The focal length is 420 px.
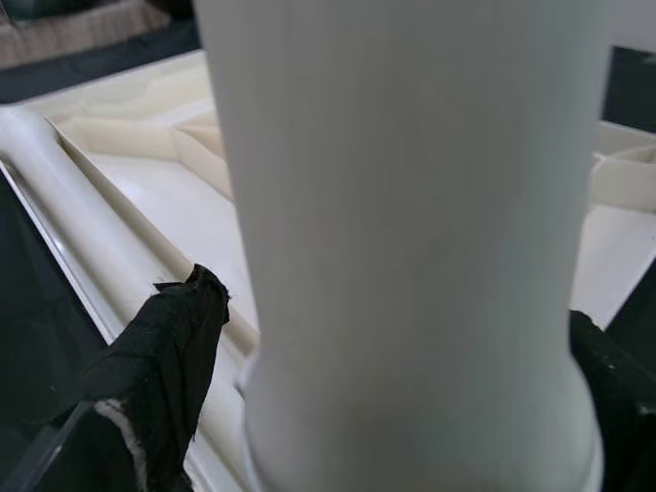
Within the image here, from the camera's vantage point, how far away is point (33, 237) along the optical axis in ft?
0.94

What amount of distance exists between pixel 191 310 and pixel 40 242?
26.9 centimetres

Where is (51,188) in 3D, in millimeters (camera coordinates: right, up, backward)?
(-201, 43, -299)

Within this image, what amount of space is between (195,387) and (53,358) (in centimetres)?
17.8

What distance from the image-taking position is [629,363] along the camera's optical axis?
2.78 inches

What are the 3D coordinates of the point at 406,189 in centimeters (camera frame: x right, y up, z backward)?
(1.1, 0.8, -5.9)

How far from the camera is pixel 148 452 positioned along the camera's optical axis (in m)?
0.06

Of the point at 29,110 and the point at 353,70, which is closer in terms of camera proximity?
the point at 353,70

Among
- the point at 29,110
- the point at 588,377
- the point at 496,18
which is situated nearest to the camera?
the point at 496,18

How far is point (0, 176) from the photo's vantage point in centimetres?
34.9

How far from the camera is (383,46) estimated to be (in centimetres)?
5.2

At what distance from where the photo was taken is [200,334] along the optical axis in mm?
78

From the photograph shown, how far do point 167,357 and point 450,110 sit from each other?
0.06 metres

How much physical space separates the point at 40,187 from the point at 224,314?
0.936 ft

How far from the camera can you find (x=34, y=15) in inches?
33.28

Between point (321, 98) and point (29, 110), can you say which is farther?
point (29, 110)

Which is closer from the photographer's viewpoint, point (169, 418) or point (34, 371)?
point (169, 418)

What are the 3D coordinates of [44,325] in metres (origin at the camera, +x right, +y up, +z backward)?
(-0.156, -0.042, -0.226)

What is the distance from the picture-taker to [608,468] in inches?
2.64

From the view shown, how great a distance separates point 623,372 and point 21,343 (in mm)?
260

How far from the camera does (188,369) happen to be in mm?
73

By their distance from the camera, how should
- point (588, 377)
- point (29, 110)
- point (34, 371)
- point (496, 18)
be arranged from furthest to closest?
point (29, 110), point (34, 371), point (588, 377), point (496, 18)

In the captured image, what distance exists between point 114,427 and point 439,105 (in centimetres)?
6.3
